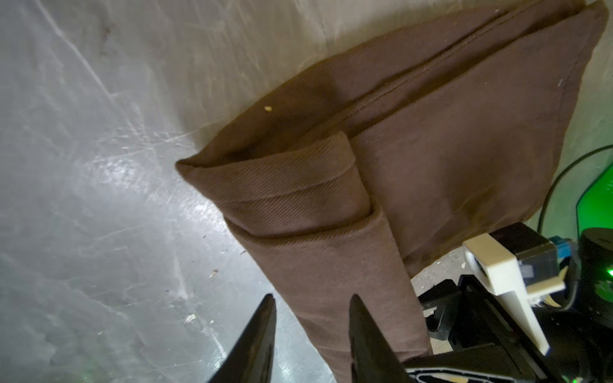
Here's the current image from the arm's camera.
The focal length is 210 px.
**Question:** I'm trying to aim at the fabric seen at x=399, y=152 — tell me the sideways and up/down shift.
Options: right by 3 inches, then up by 1 inch | right by 3 inches, then down by 1 inch | left by 3 inches, then up by 1 inch | left by 3 inches, then down by 1 inch
**Answer:** right by 3 inches, then up by 1 inch

**Question:** The fabric: still ahead of the fingertips after they advance 7 inches in the direction they face?
Options: Yes | No
**Answer:** No

